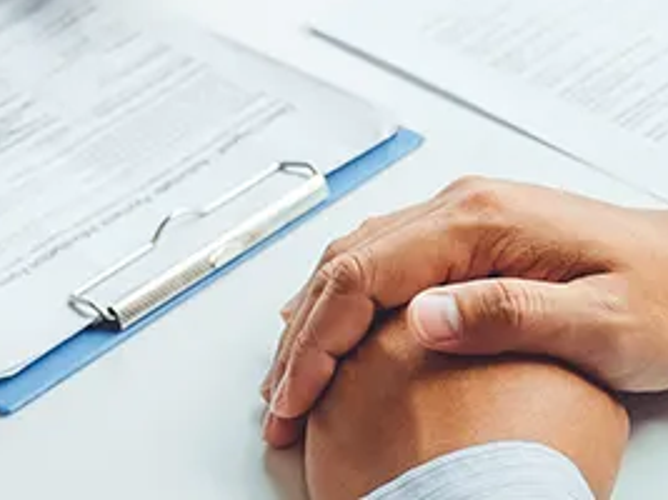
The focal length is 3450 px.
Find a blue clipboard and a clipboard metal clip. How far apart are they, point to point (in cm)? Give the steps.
Blue clipboard: pixel (91, 336), depth ≈ 119.4 cm
Clipboard metal clip: pixel (208, 251), depth ≈ 122.1 cm
Offset across the image ≈ 5.0 cm
Depth offset = 122.1 − 119.4 = 2.7 cm
Total distance = √(offset across the image² + depth offset²) = √(5.0² + 2.7²) = 5.7 cm
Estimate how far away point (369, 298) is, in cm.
114.7
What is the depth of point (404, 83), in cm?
132.2
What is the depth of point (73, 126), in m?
1.299
